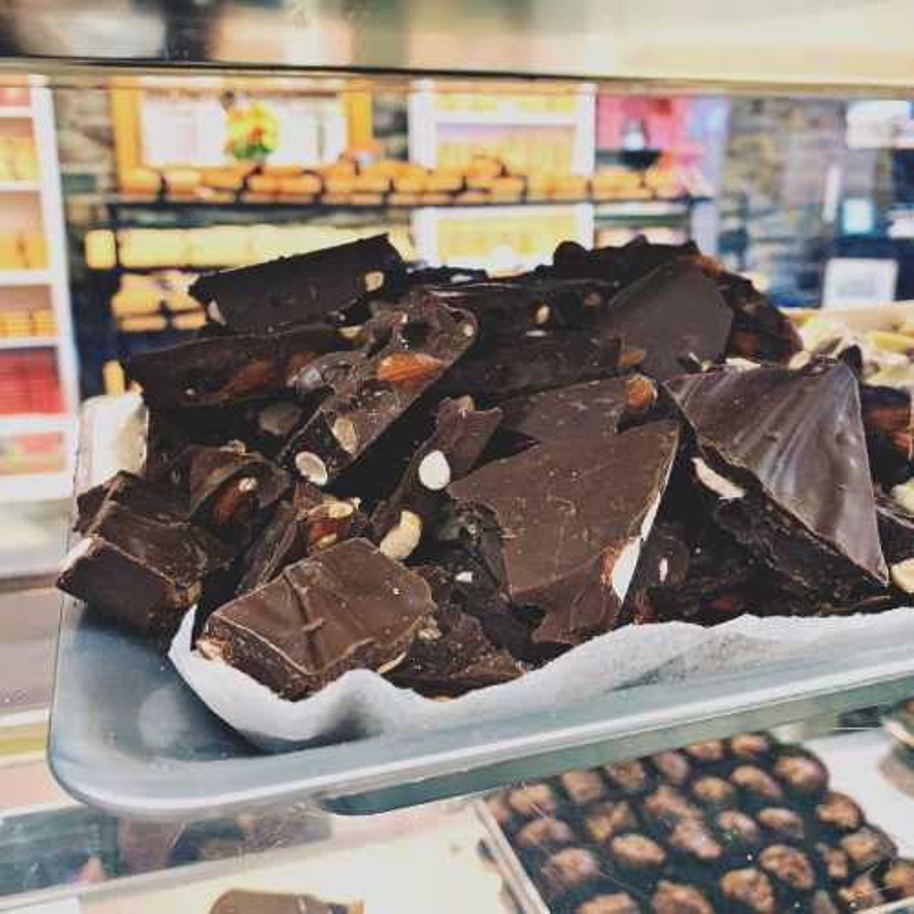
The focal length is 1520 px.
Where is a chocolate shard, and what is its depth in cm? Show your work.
Position in the image: (320, 620)
Opposite edges: (203, 655), (428, 587)
Span in pixels = √((428 - 203)² + (655 - 587)²) = 235 px
Actual span ≈ 7.3 cm
Distance from the camera = focal length × actual span / span in pixels = 1520 × 7.3 / 235 = 47.2 cm
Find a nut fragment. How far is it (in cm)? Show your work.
Position in the image: (410, 368)
Opposite edges: (379, 370), (443, 366)
Span in pixels = √((443 - 379)² + (370 - 366)²) = 64 px
Actual span ≈ 2.3 cm
Distance from the camera = focal length × actual span / span in pixels = 1520 × 2.3 / 64 = 54.6 cm
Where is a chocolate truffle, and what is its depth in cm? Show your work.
Position in the image: (571, 871)
Opposite edges: (545, 880), (596, 860)
Span in pixels = √((596 - 545)² + (880 - 860)²) = 55 px
Actual span ≈ 2.5 cm
Distance from the camera = focal length × actual span / span in pixels = 1520 × 2.5 / 55 = 69.1 cm
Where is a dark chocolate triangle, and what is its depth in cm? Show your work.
Position in the image: (790, 467)
Opposite edges: (730, 371), (872, 582)
Span in pixels = √((872 - 730)² + (582 - 371)²) = 254 px
Actual span ≈ 9.0 cm
Distance from the camera = focal length × actual span / span in pixels = 1520 × 9.0 / 254 = 53.9 cm
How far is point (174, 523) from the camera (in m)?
0.54
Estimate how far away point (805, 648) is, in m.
0.50
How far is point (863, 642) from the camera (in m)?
0.50
